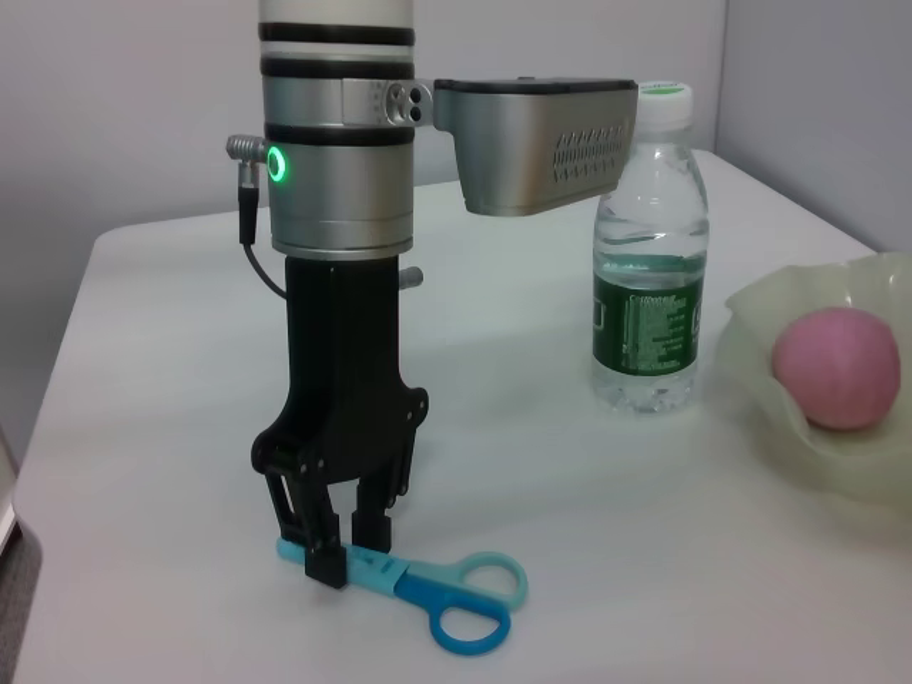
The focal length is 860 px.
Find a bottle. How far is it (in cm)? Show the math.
Pixel: (650, 278)
Endpoints: (648, 412), (653, 85)
Size in pixels = sqrt((653 - 648)^2 + (412 - 85)^2) = 327 px
True size ≈ 18.0 cm
Distance from the camera = focal length * true size / size in pixels = 860 * 18.0 / 327 = 47.3 cm
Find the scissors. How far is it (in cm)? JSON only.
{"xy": [433, 589], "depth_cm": 38.9}
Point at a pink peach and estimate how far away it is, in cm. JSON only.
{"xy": [842, 372], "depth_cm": 44.8}
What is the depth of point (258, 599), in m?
0.396
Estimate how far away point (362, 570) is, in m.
0.400
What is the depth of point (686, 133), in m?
0.440
